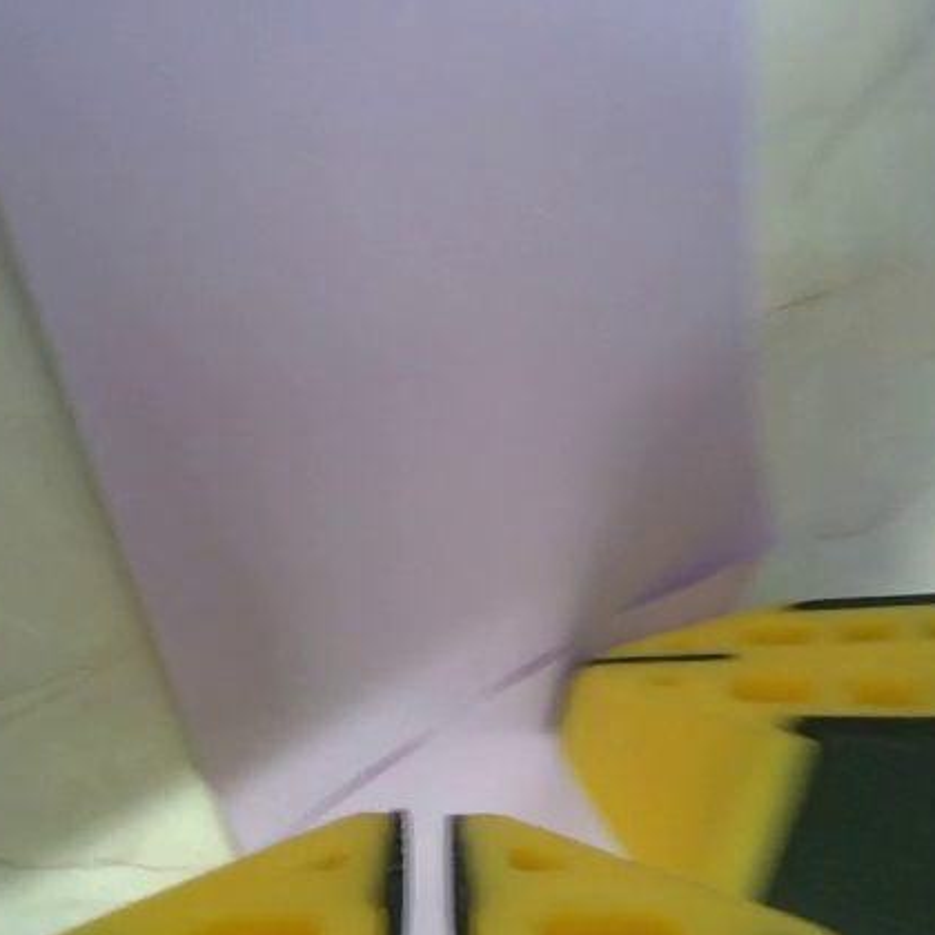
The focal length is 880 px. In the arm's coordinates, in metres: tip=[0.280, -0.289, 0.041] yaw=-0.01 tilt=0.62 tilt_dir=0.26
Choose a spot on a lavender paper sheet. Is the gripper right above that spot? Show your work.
Lavender paper sheet: at (384, 268)
Where the gripper would land: (324, 764)
Gap right in the image: about 0.008 m
Gap up in the image: about 0.060 m
Image right, in the arm's axes = (cos(yaw), sin(yaw)) = (cos(-0.01), sin(-0.01)) = (1.000, -0.010)
Image up, in the arm's axes = (-sin(yaw), cos(yaw)) = (0.010, 1.000)
Move = gap right * image right + gap up * image up = 0.008 * (1.000, -0.010) + 0.060 * (0.010, 1.000) = (0.009, 0.060) m
Target = tip + move = (0.280, -0.289) + (0.009, 0.060) = (0.289, -0.229) m
Length of the move = sqrt(0.009^2 + 0.060^2) = 0.061 m
Lined up (within 0.02 m)? 0.061 >= 0.02, so no
